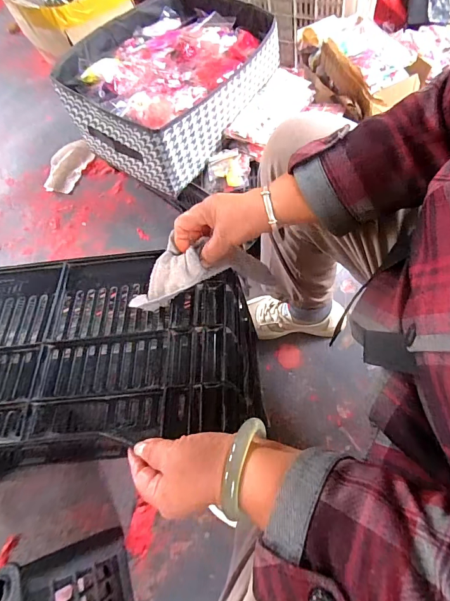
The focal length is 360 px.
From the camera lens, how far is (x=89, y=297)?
0.463m

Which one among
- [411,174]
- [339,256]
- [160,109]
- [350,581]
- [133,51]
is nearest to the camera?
[350,581]

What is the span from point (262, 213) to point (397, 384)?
20.6cm

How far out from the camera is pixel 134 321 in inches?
16.99

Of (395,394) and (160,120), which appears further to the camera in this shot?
(160,120)

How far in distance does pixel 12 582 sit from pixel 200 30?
94.0cm

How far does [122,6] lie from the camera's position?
1167mm

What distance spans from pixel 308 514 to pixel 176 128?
1.941 feet

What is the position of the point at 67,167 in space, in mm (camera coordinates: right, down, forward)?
(-473, -428, 1131)

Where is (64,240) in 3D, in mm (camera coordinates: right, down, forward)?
(-424, -180, 1029)

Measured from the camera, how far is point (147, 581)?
0.681 m

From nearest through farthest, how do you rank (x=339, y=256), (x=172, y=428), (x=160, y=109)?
(x=172, y=428)
(x=339, y=256)
(x=160, y=109)

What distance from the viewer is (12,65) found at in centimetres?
153.2

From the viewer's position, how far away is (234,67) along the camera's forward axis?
2.199 feet

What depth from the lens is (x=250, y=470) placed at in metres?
0.299

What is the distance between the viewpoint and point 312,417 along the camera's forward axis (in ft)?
2.369

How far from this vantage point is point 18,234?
107.0cm

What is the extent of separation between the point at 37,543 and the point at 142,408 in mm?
536

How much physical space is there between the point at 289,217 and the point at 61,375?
0.298 m

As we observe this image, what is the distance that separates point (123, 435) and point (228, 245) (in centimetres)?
21.5

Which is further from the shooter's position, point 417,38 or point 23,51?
point 23,51

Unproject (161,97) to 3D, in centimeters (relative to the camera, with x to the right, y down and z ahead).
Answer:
(-11.6, -39.5, 65.4)

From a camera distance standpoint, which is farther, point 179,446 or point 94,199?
point 94,199
